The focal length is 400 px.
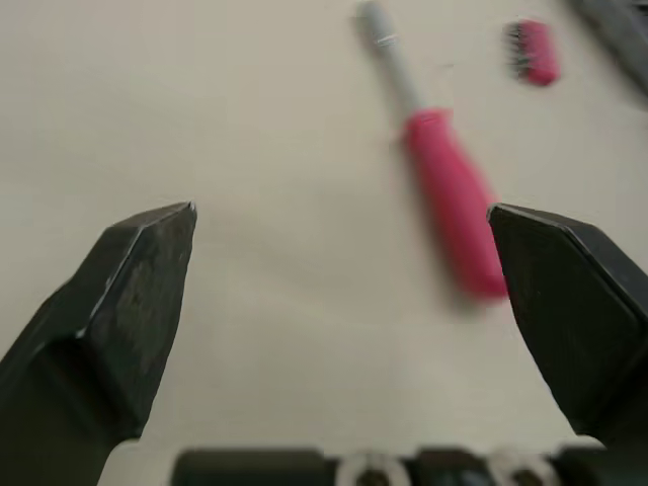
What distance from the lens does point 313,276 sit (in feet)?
0.45

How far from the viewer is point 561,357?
0.227 ft

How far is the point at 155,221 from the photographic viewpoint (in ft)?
0.24

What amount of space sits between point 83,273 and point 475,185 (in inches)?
5.32

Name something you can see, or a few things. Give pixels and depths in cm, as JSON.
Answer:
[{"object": "screwdriver handle", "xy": [454, 204], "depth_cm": 15.0}]

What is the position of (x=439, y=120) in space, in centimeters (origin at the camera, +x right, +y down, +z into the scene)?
(4.9, -5.2, 17.2)

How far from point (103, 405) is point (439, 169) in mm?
138

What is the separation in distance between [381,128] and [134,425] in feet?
0.51

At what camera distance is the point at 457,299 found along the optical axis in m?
0.14

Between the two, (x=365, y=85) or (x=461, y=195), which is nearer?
(x=461, y=195)

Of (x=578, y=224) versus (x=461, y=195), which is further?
(x=461, y=195)

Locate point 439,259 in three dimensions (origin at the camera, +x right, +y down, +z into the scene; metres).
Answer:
(0.043, 0.007, 0.151)

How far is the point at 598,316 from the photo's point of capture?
2.38 inches

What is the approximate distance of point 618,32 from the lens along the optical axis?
25.3cm

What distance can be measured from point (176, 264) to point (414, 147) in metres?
0.12

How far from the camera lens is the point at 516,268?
3.33 inches

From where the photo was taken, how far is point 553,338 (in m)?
0.07

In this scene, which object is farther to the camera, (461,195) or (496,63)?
(496,63)
